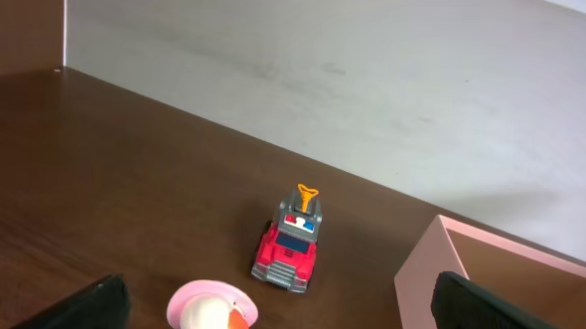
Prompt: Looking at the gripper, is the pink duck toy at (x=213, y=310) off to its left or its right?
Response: Relative to the end effector, the pink duck toy at (x=213, y=310) falls on the left.

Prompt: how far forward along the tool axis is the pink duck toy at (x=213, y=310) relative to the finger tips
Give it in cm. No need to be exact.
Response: Projected onto the approach axis, the distance from the fingertips to the pink duck toy at (x=213, y=310) comes to 9 cm.

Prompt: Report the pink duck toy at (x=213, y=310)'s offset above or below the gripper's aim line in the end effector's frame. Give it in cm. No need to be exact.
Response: The up/down offset of the pink duck toy at (x=213, y=310) from the tool axis, in the gripper's frame, is 11 cm down.

